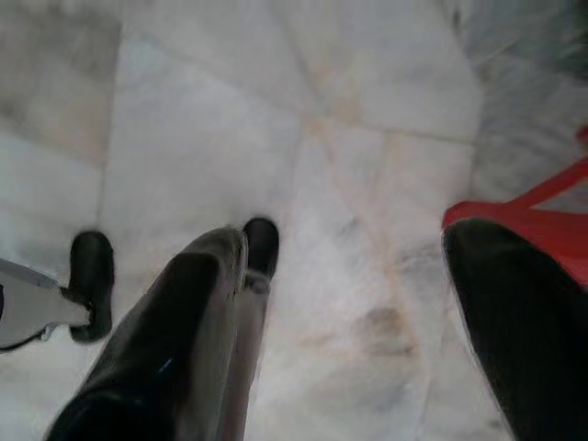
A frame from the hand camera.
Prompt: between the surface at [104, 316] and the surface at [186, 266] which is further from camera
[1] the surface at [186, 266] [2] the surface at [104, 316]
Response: 2

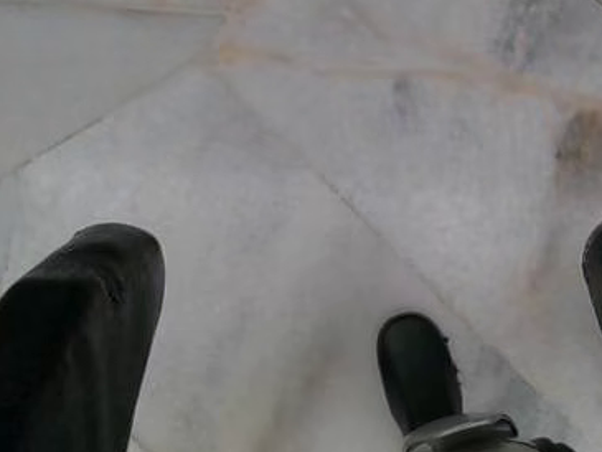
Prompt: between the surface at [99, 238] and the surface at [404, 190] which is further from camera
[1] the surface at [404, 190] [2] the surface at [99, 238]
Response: 1

